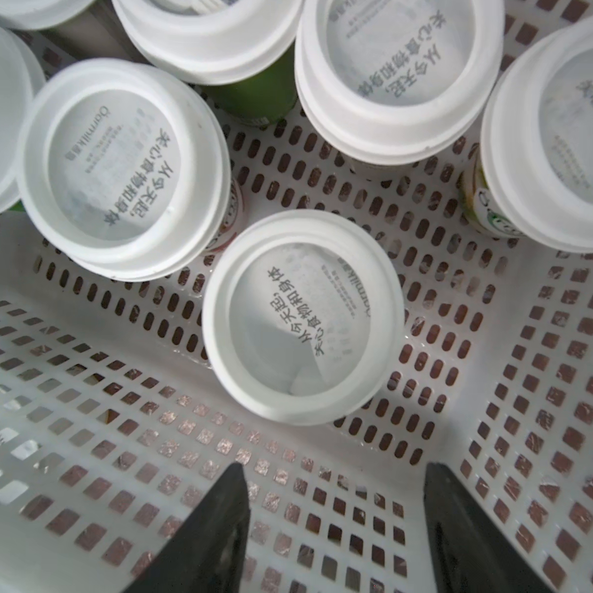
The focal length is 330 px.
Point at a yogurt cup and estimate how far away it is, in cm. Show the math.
Position in the image: (304, 301)
Edges: (203, 315), (402, 320)
Apparent size = √((402 − 203)² + (320 − 315)²) = 199 px
Real size ≈ 6.8 cm
Depth = focal length × real size ÷ apparent size = 330 × 6.8 ÷ 199 = 11.3 cm
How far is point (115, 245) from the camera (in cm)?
11.5
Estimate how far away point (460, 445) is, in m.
0.18
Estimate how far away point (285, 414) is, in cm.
11.0
